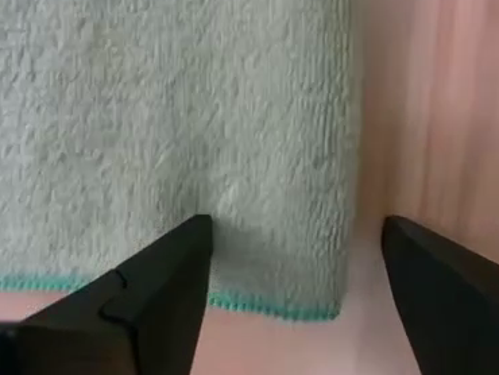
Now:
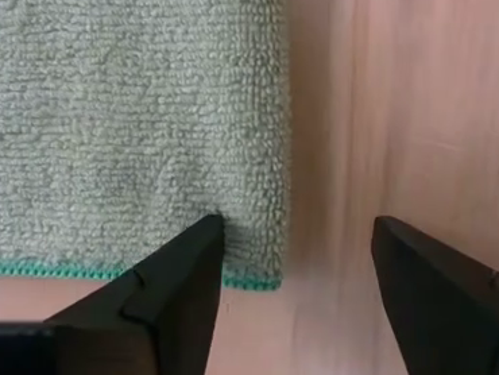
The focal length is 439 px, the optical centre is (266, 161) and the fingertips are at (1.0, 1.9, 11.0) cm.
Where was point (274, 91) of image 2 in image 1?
[348, 119]
